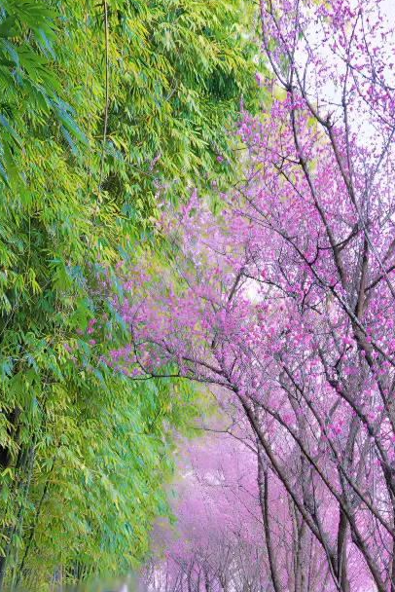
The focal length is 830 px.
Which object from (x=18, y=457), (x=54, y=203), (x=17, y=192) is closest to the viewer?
(x=17, y=192)

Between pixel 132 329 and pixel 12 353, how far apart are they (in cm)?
107

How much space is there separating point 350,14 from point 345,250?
156 cm

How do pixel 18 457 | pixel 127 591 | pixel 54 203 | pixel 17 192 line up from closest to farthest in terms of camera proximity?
pixel 17 192
pixel 54 203
pixel 18 457
pixel 127 591

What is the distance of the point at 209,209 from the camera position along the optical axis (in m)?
7.94

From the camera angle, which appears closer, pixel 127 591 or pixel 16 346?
pixel 16 346

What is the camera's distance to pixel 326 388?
700 centimetres

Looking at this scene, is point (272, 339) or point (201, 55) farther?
point (201, 55)

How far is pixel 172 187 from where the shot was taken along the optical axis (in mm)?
7313

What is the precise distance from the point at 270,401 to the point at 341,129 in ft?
15.4

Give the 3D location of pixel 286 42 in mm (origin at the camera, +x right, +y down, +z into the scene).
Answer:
(463, -1319, 4395)

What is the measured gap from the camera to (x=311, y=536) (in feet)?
35.0

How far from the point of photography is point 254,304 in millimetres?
6984

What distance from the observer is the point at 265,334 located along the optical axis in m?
6.24

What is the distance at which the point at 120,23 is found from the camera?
18.0ft

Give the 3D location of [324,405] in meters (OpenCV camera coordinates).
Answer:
(1.03, 0.89, 6.70)

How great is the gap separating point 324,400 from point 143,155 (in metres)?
2.63

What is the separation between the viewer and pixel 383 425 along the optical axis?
21.6 feet

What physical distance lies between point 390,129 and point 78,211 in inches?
90.2

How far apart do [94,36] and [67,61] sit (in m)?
0.62

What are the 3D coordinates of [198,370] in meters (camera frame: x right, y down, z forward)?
(0.01, 0.64, 7.06)

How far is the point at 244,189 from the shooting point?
6.80 m

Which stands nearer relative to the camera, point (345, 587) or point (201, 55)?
point (345, 587)
